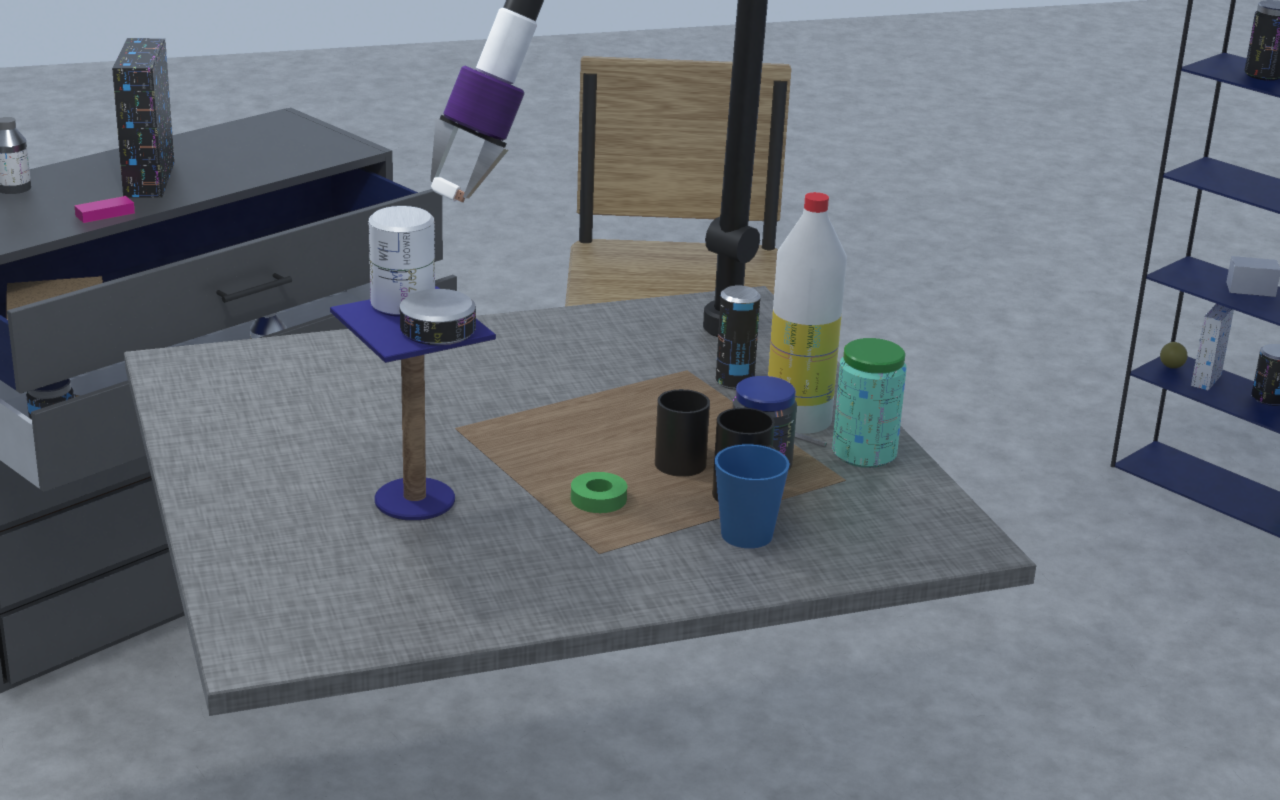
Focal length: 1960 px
Find the distance between the can at (437, 317) and the camera. 2.16 metres
What's the distance from my viewpoint to the spot at (845, 399)? 2.43 metres
the depth at the spot at (769, 456)? 2.29 metres
